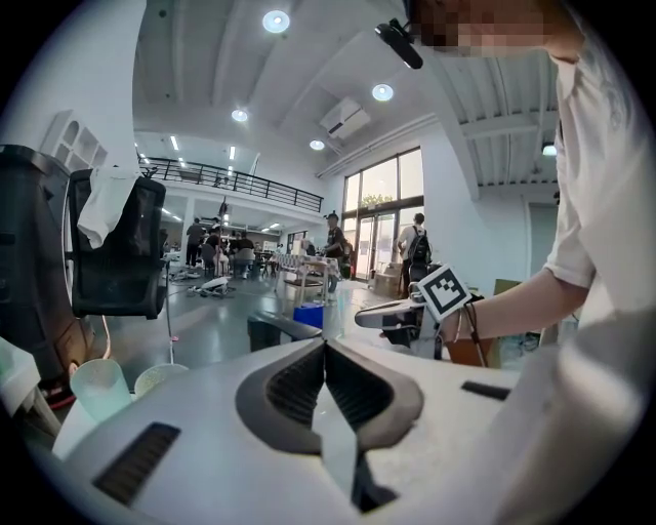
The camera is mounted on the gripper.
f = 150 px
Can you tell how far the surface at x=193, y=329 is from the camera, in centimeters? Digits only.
107.8

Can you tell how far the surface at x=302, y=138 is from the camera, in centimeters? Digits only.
516.0

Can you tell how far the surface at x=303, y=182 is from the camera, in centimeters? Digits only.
616.4

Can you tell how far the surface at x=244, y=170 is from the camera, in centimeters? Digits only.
531.3

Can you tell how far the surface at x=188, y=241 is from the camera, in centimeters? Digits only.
362.6

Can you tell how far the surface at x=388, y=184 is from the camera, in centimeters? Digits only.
453.5

